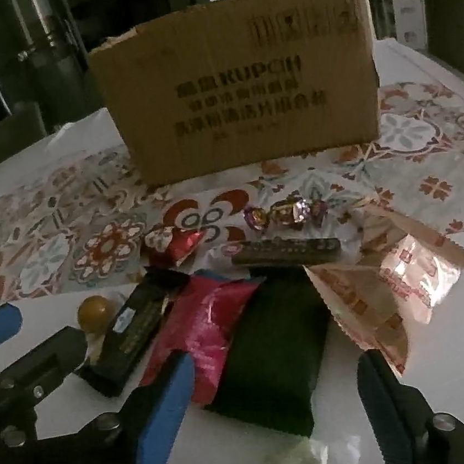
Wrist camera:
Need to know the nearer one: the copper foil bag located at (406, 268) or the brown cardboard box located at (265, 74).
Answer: The copper foil bag.
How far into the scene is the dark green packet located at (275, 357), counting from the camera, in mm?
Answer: 156 mm.
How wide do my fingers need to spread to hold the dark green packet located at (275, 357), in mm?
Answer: 46 mm.
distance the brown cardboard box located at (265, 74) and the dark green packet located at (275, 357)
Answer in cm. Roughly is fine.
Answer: 21 cm.
